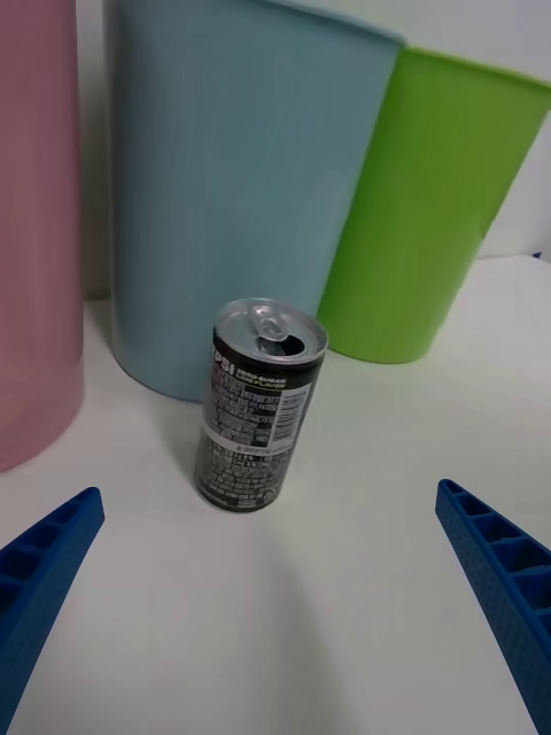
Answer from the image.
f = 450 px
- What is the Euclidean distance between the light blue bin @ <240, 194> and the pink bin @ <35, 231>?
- Around 0.097m.
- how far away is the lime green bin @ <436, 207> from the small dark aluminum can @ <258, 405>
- Somewhere around 0.212m.
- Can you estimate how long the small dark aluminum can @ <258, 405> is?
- My estimate is 0.112m.
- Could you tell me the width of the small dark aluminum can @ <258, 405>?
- Probably around 0.047m.
